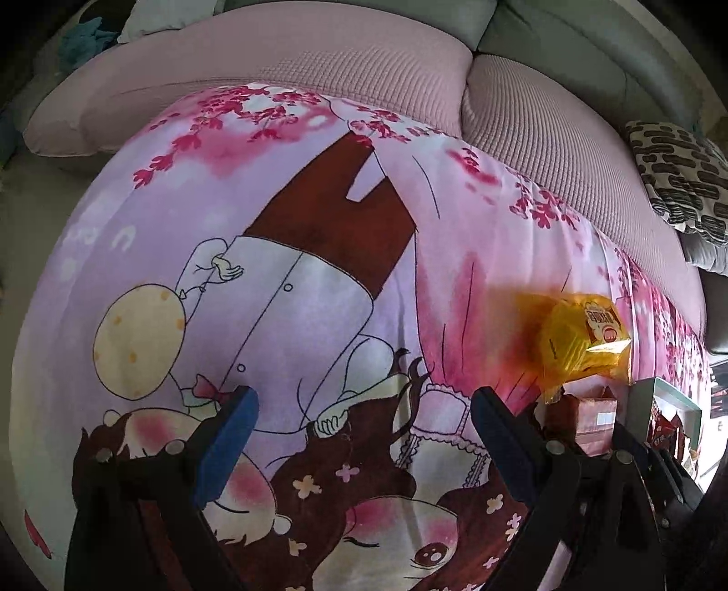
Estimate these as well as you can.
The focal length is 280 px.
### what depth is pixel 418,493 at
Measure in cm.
12.1 cm

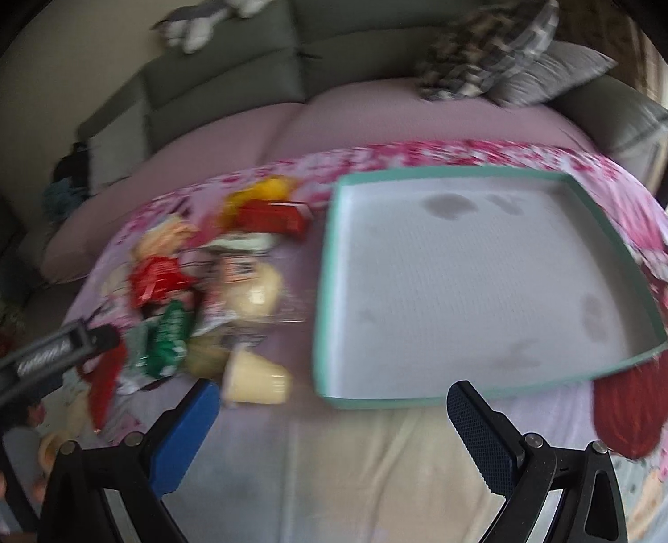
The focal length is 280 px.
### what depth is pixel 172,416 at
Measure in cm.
7.0 cm

